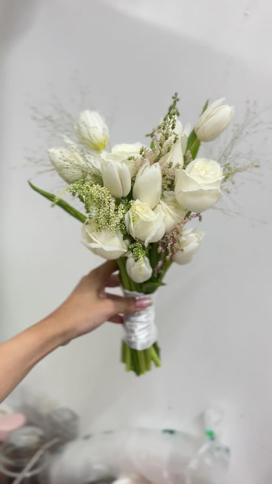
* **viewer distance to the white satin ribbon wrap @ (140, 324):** 100.3 centimeters.
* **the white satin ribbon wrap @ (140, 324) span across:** 4.5 centimeters.
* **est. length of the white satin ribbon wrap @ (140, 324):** 8.5 centimeters.
